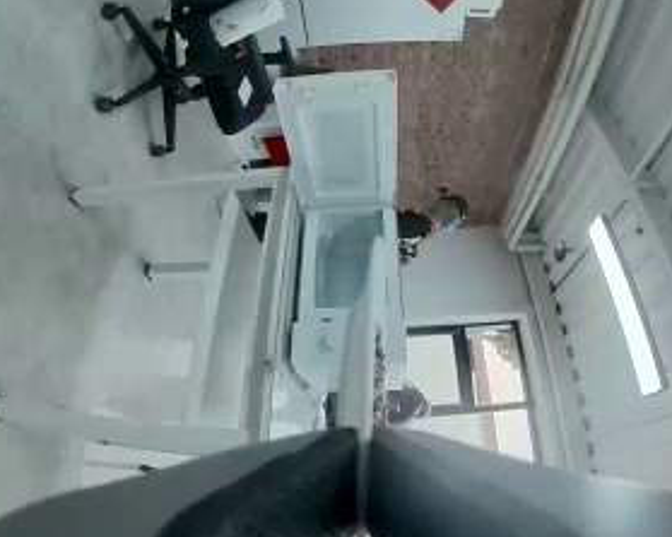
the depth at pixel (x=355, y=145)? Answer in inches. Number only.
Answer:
28.4
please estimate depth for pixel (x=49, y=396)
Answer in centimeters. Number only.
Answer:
85.5
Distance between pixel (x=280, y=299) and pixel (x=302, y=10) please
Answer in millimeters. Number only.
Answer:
1475
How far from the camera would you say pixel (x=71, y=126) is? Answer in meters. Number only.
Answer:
0.961
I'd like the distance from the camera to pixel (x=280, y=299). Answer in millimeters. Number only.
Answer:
707
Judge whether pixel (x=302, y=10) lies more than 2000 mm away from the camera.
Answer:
No
